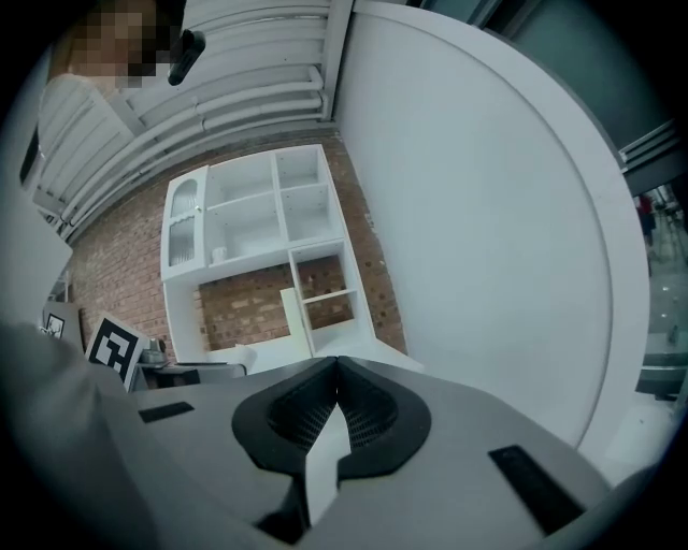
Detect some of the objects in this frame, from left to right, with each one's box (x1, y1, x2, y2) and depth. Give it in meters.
- white cabinet: [161, 145, 374, 361]; 0.797 m
- white cup: [212, 247, 228, 263]; 0.651 m
- white cup: [229, 344, 257, 374]; 0.187 m

